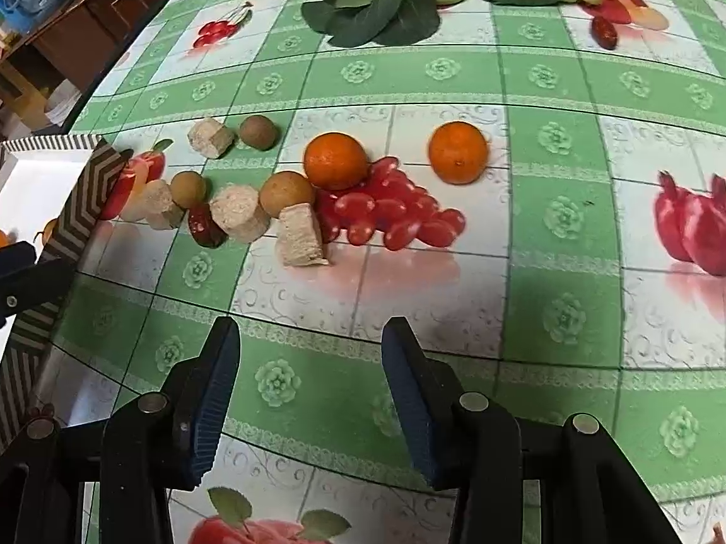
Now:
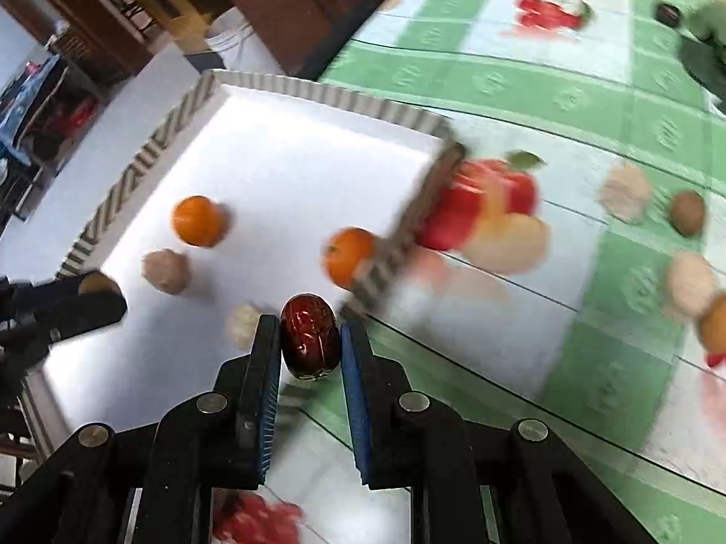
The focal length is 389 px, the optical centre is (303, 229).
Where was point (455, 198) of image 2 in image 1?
[120, 184]
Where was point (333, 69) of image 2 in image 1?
[76, 122]
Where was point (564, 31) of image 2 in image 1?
[221, 40]
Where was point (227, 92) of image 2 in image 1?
[15, 157]
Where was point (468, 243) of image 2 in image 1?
[123, 209]
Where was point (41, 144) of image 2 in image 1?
out of view
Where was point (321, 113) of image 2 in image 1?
[57, 155]
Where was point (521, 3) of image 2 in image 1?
[201, 30]
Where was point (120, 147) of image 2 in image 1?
out of view
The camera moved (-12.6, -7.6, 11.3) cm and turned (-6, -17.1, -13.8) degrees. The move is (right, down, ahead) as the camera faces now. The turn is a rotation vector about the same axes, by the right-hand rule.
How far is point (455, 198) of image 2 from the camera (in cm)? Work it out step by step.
Same point in image 1: (120, 184)
Lens distortion: too large to triangulate
Depth by eye: about 20.5 cm
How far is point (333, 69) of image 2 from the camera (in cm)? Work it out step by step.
Same point in image 1: (76, 122)
Lens distortion: too large to triangulate
Depth by eye: about 31.2 cm
